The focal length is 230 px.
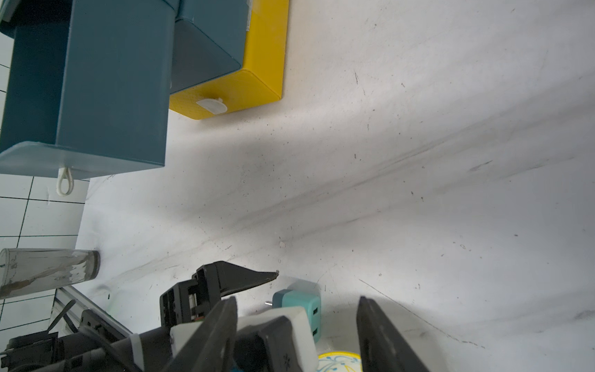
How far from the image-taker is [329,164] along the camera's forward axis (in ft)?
0.870

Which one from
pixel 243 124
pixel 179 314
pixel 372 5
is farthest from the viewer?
pixel 243 124

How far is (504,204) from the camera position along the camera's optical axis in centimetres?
18.4

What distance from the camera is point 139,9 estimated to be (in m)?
0.161

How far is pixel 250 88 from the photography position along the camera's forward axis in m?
0.286

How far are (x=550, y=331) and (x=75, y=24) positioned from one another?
0.353 m

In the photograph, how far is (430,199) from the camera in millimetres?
210

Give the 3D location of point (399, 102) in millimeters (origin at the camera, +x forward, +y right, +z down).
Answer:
(236, 104, -79)

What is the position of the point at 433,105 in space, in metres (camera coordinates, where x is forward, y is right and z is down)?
(0.219, 0.129, -0.071)

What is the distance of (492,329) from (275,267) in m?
0.202

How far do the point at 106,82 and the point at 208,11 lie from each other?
0.372ft

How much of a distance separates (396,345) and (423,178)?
0.578 ft

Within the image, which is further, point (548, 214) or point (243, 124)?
point (243, 124)

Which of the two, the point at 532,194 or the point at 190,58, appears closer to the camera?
the point at 532,194

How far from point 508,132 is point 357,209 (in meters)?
0.137

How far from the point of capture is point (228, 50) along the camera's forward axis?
0.229m

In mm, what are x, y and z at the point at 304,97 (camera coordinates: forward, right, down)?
(296, 9, -107)

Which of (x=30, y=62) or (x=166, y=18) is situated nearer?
(x=166, y=18)

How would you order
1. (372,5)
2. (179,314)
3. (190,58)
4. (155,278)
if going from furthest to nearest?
(155,278), (372,5), (190,58), (179,314)

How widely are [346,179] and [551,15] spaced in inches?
8.12

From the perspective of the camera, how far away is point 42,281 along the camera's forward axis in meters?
0.446

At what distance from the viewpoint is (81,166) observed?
17.9cm

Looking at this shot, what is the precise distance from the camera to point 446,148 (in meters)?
0.209
